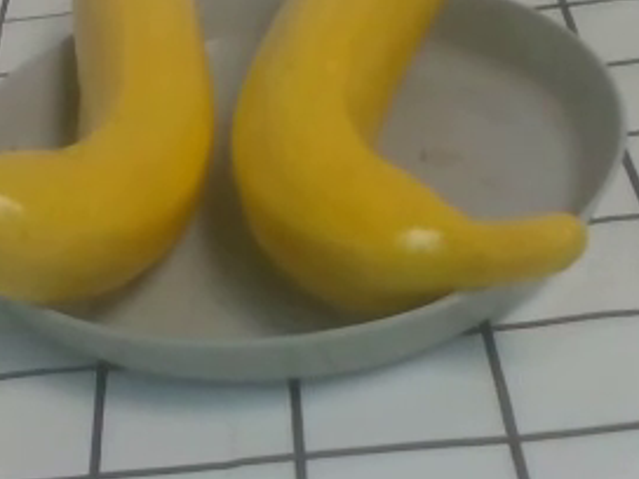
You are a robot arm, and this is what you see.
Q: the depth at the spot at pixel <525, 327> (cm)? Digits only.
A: 36.5
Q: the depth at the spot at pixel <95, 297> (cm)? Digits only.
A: 36.7
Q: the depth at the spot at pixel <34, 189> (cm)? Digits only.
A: 34.0
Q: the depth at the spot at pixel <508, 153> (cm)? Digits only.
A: 42.8
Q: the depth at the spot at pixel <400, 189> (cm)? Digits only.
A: 35.0
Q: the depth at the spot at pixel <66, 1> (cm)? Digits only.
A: 54.6
